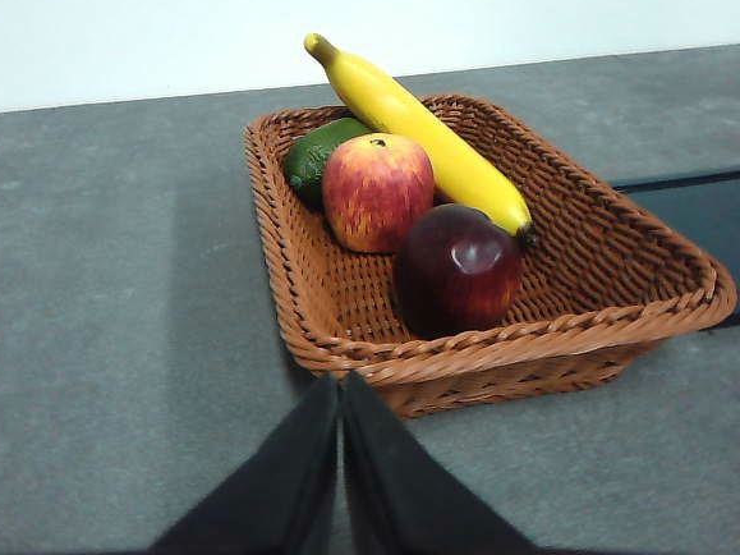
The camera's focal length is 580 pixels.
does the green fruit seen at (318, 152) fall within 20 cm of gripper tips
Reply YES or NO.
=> NO
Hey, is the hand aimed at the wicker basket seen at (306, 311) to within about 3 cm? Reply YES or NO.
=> NO
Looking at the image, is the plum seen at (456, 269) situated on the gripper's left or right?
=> Should be right.
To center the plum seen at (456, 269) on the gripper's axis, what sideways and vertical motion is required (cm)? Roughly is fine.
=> Move 5 cm right and 3 cm down.
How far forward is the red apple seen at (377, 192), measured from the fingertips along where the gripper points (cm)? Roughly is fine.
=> The red apple seen at (377, 192): 22 cm.
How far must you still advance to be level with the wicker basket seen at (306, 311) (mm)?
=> It's 110 mm.
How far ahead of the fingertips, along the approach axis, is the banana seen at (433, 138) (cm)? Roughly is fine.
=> Still 29 cm.
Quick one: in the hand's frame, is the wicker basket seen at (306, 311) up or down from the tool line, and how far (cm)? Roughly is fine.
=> It's 4 cm down.
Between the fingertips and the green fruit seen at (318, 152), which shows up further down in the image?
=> In the image, the fingertips appear further down.
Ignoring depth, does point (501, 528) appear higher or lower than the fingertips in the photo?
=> Point (501, 528) is lower in the photo.
